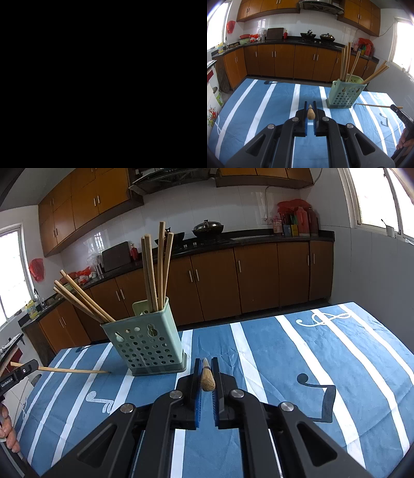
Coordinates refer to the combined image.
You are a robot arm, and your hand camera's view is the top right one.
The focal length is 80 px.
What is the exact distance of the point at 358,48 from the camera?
163.0cm

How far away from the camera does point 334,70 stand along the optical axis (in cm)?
150.9

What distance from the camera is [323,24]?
1444 mm

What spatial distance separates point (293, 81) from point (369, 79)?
1457 millimetres

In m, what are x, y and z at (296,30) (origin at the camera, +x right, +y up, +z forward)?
(-0.312, 1.251, 1.502)

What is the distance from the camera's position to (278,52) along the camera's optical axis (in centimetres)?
125.2

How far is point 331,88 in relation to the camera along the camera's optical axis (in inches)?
12.34

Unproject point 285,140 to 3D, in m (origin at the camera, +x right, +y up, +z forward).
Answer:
(-0.019, -0.042, 0.046)

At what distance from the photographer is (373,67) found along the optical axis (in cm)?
145.4

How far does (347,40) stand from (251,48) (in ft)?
7.32

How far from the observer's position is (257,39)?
1407 mm

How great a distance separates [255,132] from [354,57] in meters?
1.74

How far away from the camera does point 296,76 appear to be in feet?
5.09

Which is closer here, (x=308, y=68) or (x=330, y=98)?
(x=330, y=98)

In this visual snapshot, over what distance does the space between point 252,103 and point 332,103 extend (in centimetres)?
34.0

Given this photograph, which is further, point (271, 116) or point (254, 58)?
point (254, 58)

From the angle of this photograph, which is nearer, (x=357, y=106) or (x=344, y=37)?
(x=357, y=106)
